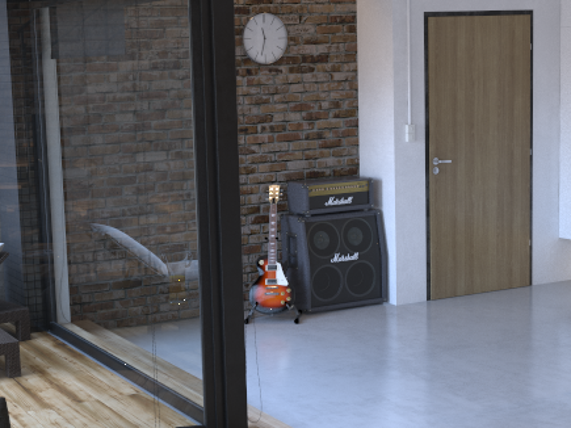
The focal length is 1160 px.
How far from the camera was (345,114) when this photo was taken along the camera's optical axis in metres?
8.82

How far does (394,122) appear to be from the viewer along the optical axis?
849 centimetres

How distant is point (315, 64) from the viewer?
28.4 ft

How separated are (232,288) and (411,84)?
392 cm

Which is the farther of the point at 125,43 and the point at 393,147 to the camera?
the point at 393,147

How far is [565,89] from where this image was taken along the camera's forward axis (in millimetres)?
9164

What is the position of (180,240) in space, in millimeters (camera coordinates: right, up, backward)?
(-449, -115, -4947)

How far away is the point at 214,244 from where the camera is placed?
4950mm

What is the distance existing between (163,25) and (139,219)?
817 millimetres

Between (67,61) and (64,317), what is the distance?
3.52ft

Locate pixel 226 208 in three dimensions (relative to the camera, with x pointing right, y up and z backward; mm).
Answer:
(-252, 25, -4932)

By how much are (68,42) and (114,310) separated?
1140 mm

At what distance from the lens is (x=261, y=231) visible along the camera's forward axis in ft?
28.1

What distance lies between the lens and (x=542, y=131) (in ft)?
30.1

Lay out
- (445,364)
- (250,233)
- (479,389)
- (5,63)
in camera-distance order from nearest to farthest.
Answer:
1. (5,63)
2. (479,389)
3. (445,364)
4. (250,233)

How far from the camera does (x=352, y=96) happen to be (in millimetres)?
8833

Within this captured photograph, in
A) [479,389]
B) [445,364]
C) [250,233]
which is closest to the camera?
[479,389]

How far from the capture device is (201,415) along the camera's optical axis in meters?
5.06

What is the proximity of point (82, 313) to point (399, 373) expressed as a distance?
98.1 inches

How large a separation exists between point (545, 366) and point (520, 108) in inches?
108

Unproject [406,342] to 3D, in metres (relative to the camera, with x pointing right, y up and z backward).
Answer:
(0.77, -0.82, -7.54)

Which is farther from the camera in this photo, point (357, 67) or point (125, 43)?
point (357, 67)

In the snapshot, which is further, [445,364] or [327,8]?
[327,8]
